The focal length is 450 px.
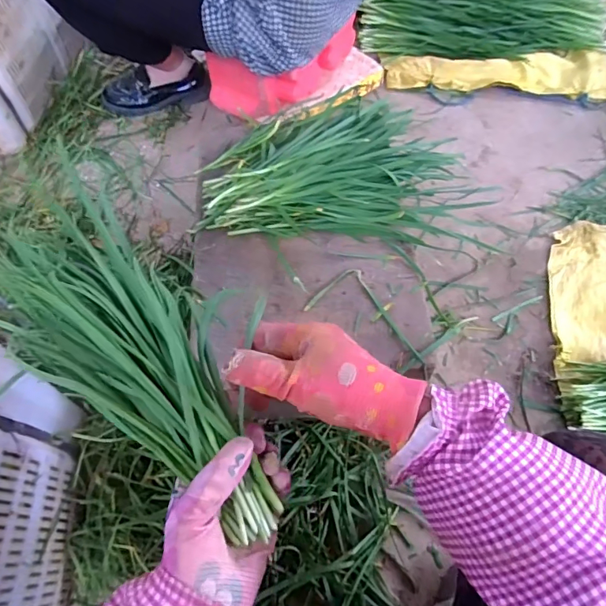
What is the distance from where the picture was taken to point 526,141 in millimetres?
974

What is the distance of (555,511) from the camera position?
0.26 m

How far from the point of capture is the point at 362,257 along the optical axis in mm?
592

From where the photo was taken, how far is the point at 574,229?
33.29 inches

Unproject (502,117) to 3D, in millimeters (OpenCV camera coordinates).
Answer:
(449, -419, 1007)

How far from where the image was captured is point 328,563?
0.60 metres

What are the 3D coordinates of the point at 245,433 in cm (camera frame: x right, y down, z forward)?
(-4.0, 9.2, 31.5)

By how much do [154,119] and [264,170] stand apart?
1.943 ft

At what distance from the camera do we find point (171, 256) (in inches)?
33.63

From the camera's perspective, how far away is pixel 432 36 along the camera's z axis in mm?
1051

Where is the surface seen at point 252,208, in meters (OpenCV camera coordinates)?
(-0.067, -0.124, 0.588)

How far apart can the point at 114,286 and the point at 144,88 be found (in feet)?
2.92

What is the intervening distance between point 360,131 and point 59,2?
0.52 metres

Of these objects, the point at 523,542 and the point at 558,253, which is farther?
the point at 558,253

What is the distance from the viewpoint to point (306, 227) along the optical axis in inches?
23.81

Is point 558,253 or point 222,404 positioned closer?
point 222,404

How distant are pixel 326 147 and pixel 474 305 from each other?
1.270 feet

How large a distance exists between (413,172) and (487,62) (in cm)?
62.1

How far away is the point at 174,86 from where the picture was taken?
1047mm

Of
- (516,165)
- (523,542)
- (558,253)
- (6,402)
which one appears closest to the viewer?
(523,542)

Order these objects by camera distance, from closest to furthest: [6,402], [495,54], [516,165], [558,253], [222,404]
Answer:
[222,404], [6,402], [558,253], [516,165], [495,54]

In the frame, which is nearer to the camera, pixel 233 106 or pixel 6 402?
pixel 6 402

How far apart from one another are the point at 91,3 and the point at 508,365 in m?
0.90
